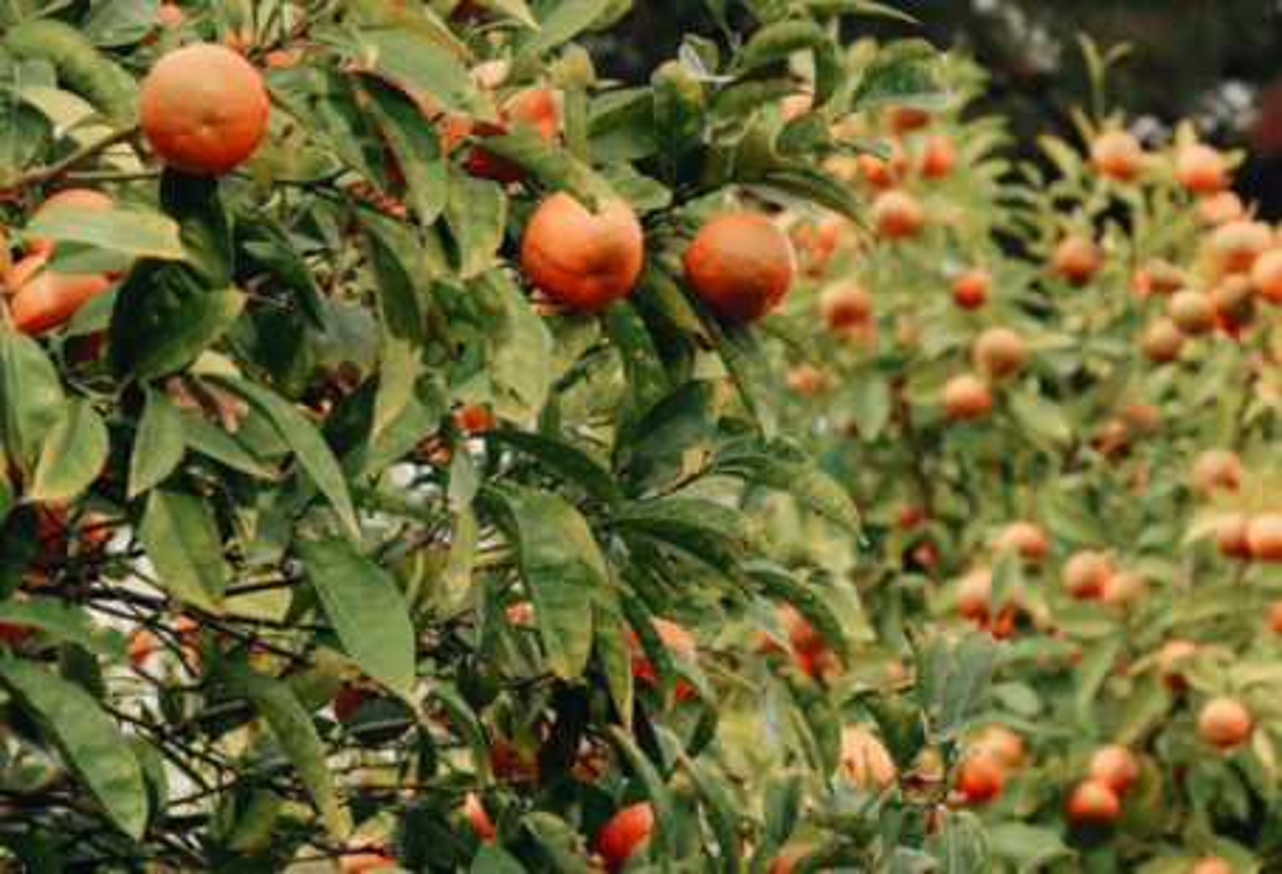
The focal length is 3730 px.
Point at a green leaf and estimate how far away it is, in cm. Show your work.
Position in the image: (393, 331)
Endpoints: (378, 224), (381, 435)
Span in the image = √((381 - 378)² + (435 - 224)²) = 211 px
Real span ≈ 10.5 cm
Distance = focal length × real span / span in the image = 3730 × 10.5 / 211 = 185.6 cm
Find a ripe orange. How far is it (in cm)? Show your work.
Position in the image: (204, 108)
Endpoints: (184, 46), (221, 173)
Span in the image = √((221 - 184)² + (173 - 46)²) = 132 px
Real span ≈ 6.3 cm
Distance = focal length × real span / span in the image = 3730 × 6.3 / 132 = 178.0 cm
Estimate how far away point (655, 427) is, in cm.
207.4
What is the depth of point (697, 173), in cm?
198.8
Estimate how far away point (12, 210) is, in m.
1.97
